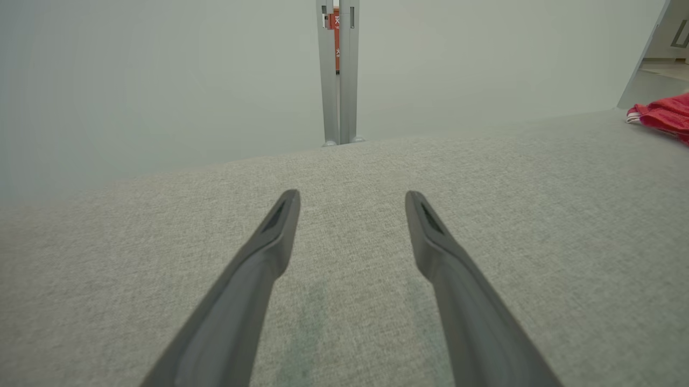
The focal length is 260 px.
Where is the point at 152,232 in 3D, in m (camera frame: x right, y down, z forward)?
(-0.125, 0.030, 0.166)

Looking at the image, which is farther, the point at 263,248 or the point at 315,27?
the point at 315,27

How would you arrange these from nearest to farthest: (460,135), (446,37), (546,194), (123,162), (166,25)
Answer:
(546,194), (460,135), (166,25), (123,162), (446,37)

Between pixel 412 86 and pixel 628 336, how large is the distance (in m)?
0.570

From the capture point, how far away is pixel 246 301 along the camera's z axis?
66mm

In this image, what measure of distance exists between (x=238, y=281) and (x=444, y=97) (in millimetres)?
672

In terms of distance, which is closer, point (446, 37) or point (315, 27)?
point (315, 27)

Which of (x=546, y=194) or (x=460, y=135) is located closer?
(x=546, y=194)

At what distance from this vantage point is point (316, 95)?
542 millimetres

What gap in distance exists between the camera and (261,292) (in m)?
0.071

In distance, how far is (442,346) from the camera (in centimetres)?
10.6

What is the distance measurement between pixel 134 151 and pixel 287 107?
0.998 ft

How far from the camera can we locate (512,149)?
0.860 ft

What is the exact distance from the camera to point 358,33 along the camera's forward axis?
1.654 feet

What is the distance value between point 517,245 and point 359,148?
16.7 cm

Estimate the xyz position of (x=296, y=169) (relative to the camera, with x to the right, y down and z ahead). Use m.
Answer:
(-0.044, -0.015, 0.238)

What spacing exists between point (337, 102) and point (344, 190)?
1.345 ft

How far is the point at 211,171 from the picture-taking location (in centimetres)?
24.2

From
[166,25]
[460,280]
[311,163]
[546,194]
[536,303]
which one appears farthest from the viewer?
[166,25]

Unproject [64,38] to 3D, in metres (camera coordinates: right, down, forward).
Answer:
(-0.436, -0.228, 0.372)

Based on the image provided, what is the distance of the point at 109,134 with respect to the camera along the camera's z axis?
1.507ft

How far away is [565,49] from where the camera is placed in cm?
66.9

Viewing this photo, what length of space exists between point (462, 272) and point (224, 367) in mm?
60
